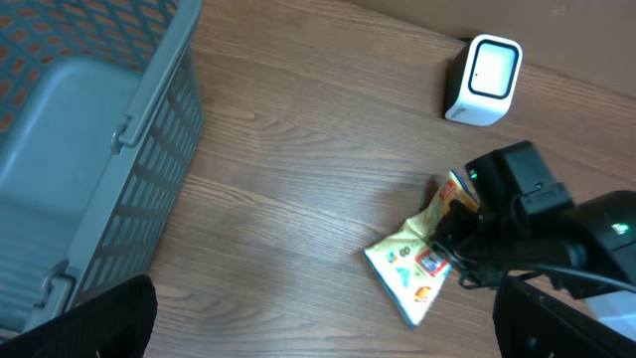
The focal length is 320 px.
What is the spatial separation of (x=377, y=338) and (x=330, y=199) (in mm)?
222

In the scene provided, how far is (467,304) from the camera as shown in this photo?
0.512 metres

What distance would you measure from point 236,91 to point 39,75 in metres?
0.268

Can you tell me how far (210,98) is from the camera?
0.515 meters

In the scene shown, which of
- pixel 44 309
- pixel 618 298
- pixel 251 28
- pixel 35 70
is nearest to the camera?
pixel 44 309

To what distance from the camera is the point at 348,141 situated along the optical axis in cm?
53.4

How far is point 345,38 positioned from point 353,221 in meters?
0.320

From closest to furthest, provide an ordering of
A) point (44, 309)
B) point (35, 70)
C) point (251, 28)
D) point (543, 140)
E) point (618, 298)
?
point (44, 309) < point (618, 298) < point (35, 70) < point (251, 28) < point (543, 140)

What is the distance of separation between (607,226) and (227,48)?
536 mm

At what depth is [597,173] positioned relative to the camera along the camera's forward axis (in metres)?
0.590

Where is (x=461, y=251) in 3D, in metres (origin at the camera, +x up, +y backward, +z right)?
(-0.085, -0.386, 0.171)

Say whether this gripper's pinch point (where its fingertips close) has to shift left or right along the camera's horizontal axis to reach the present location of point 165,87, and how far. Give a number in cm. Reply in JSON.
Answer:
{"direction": "left", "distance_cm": 11.7}

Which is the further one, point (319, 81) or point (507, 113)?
point (507, 113)

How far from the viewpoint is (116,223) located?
268 millimetres

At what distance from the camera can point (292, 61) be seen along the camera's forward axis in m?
0.546

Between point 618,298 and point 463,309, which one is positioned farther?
point 463,309

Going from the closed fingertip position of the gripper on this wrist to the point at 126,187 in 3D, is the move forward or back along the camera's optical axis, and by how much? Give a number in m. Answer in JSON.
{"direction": "forward", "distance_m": 0.145}

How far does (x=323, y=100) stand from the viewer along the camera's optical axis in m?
0.541

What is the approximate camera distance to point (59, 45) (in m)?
0.434

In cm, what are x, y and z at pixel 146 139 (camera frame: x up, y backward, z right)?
(3.1, -24.6, -13.2)

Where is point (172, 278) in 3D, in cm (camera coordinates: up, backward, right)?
(-14.2, -46.2, -21.1)

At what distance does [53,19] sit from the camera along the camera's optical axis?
0.383 meters

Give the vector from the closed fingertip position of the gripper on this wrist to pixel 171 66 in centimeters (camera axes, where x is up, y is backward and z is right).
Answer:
(12.0, -14.9, -11.2)

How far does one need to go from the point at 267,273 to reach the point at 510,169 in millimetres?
346

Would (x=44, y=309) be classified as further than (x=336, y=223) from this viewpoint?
No

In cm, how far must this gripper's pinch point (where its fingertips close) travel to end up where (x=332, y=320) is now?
42.5

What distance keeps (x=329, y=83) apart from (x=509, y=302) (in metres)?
0.508
